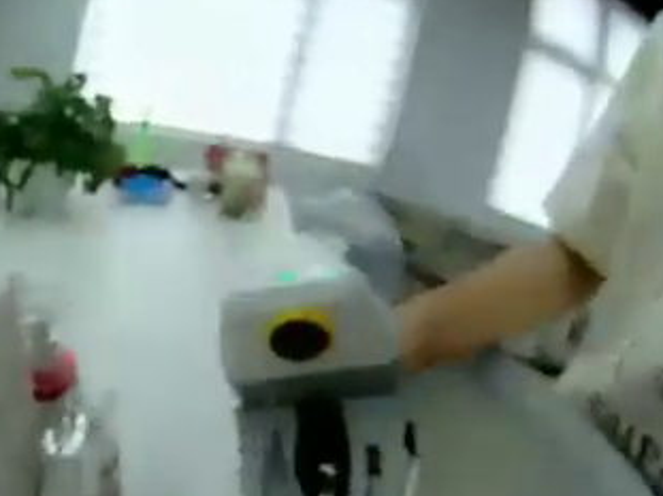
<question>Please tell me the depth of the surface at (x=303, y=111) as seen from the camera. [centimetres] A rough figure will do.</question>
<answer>239cm.</answer>
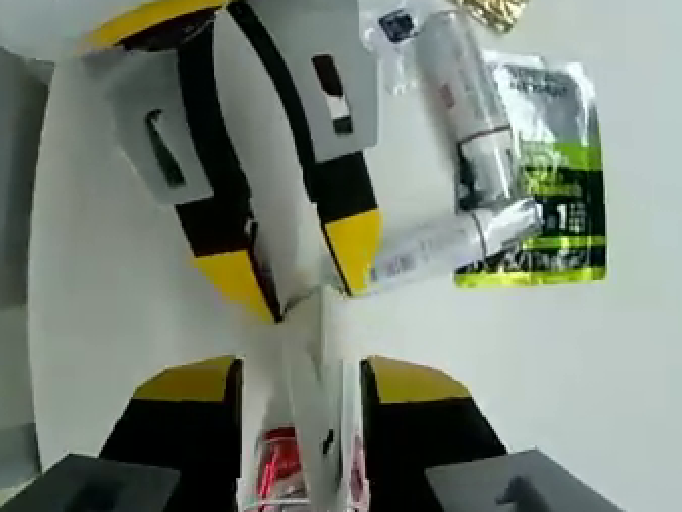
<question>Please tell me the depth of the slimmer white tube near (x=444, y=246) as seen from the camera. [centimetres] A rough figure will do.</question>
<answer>25cm.</answer>
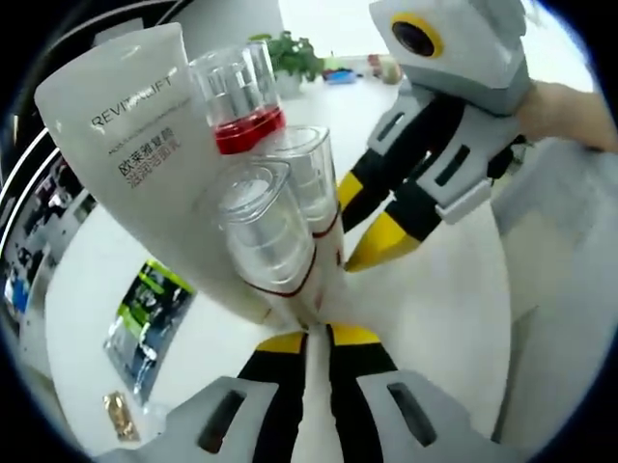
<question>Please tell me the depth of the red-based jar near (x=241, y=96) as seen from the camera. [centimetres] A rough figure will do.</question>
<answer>7cm.</answer>
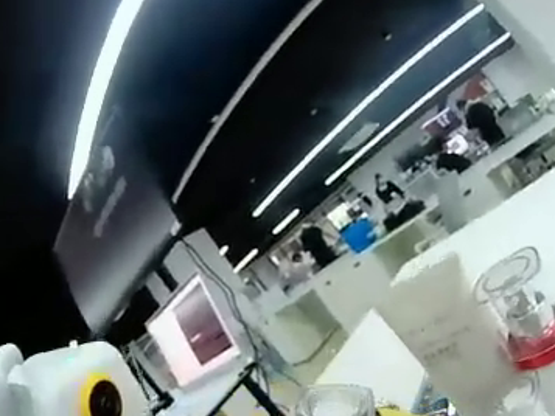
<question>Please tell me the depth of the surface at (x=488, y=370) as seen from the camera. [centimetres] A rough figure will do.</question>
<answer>13cm.</answer>
